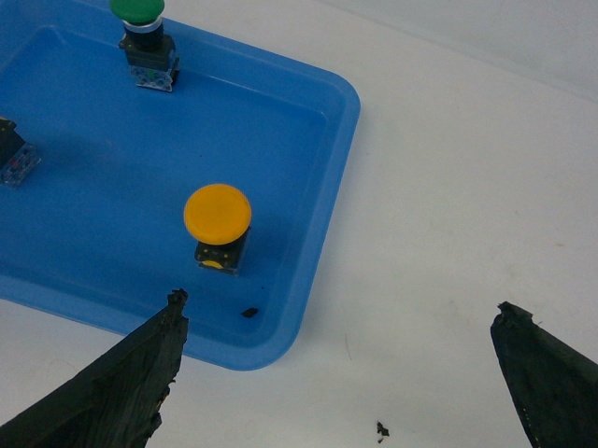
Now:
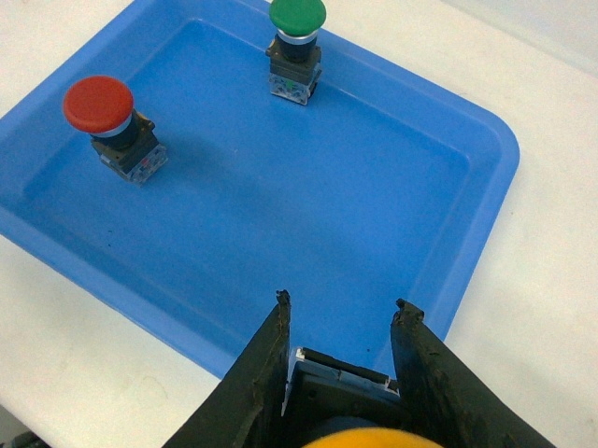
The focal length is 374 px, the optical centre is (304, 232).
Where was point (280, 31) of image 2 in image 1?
[125, 22]
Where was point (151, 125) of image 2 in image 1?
[12, 124]
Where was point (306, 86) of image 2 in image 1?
[166, 72]
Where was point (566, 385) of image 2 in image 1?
[431, 279]
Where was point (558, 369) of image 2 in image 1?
[423, 268]
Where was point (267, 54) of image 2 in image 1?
[121, 47]
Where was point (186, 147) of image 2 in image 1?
[58, 145]
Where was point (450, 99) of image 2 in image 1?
[296, 66]
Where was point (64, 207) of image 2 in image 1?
out of view
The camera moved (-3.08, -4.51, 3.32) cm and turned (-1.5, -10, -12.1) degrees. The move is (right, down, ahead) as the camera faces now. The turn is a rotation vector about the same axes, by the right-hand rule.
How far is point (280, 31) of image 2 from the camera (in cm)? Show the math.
In image 1: (125, 22)
Lens distortion: small
Without the rotation = (125, 22) rotated by (1.5, 10, 12.1) degrees = (243, -4)
Shift in x = 243 - 280 = -37 px
Pixels from centre = 243 - 304 = -61 px
Depth = (focal length * move right - pixels from centre * move ahead) / shift = (374 * (-3.08) - (-61) * 3.32) / (-37) = (-1151.92 - (-202.52)) / (-37) = -949.4 / (-37) = 25.7 cm
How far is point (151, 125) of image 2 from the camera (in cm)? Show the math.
In image 1: (12, 124)
Lens distortion: small
Without the rotation = (12, 124) rotated by (1.5, 10, 12.1) degrees = (129, 78)
Shift in y = 78 - 125 = -47 px
Pixels from centre = 78 - 232 = -154 px
Depth = (focal length * move down - pixels from centre * move ahead) / shift = (374 * (-4.51) - (-154) * 3.32) / (-47) = (-1686.74 - (-511.28)) / (-47) = -1175.46 / (-47) = 25.0 cm
